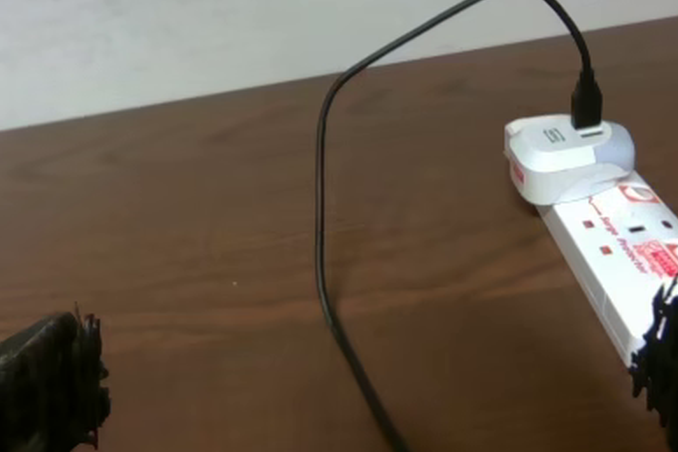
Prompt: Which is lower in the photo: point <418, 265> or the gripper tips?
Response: the gripper tips

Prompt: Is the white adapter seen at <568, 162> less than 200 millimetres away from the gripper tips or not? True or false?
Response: false

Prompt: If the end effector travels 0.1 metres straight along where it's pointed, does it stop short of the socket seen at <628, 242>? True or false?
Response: true

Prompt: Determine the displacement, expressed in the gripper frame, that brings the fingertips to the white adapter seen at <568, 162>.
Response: right by 124 millimetres, down by 77 millimetres and forward by 237 millimetres

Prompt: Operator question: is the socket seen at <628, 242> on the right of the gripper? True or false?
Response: true

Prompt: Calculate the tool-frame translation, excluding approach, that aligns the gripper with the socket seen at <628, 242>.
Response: right by 143 millimetres and down by 100 millimetres

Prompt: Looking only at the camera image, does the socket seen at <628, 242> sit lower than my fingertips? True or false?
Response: false

